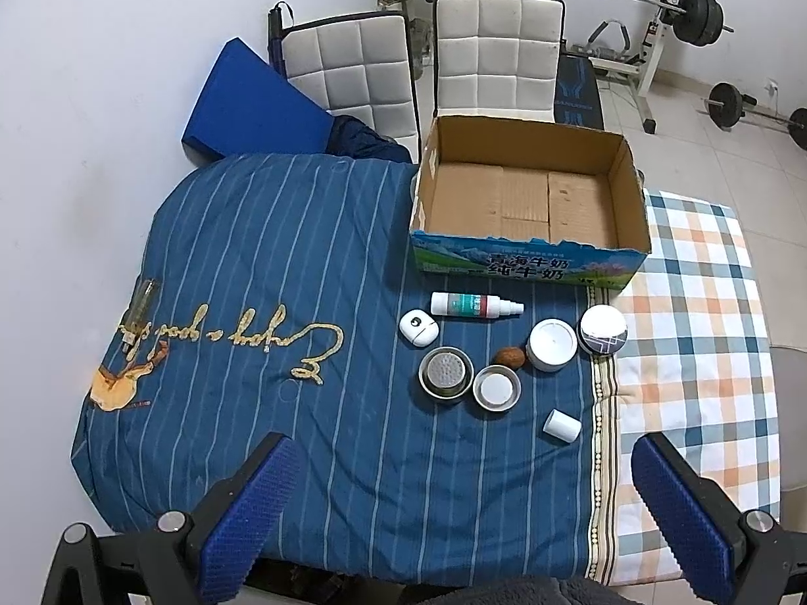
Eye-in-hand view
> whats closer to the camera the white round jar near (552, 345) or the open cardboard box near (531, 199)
Pretty sure it's the white round jar.
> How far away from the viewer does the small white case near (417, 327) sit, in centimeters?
About 56.6 cm.
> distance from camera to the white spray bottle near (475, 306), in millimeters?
The depth is 573 mm.
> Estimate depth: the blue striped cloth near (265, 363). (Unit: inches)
21.8 in from the camera.
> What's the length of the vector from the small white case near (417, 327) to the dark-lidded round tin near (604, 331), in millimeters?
Looks like 266 mm.
